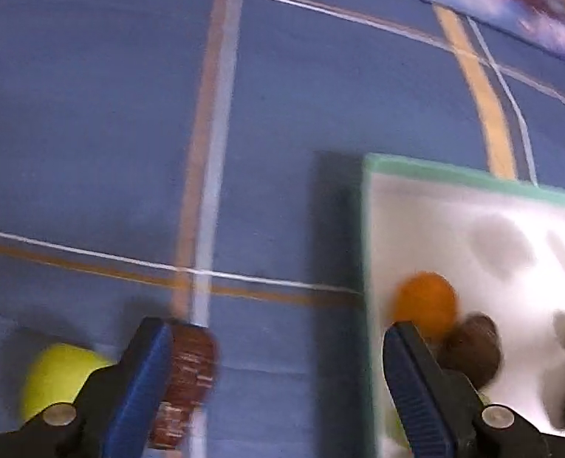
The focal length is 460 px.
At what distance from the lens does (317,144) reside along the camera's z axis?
0.862 feet

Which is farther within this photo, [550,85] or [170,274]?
[550,85]

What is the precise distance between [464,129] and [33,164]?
28.1cm

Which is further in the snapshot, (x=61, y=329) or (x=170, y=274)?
(x=170, y=274)

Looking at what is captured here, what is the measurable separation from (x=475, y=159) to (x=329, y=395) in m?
0.192

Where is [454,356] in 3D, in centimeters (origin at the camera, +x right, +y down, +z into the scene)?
(8.3, 6.2, 20.2)

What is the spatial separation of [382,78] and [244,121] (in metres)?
0.114

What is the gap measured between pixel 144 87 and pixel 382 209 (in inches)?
6.13

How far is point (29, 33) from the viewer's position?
240 mm

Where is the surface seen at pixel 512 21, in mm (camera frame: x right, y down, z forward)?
(244, -215, 397)

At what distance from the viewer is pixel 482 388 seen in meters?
0.199

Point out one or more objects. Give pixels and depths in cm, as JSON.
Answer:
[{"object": "date", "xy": [185, 382], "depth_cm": 16.9}]

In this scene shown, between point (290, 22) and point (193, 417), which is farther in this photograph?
point (290, 22)

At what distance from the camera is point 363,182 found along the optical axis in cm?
22.7

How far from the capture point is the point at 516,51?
1.295 ft

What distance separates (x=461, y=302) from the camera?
0.244 m

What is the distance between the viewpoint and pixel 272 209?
0.238 metres

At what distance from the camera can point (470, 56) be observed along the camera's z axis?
0.355 metres
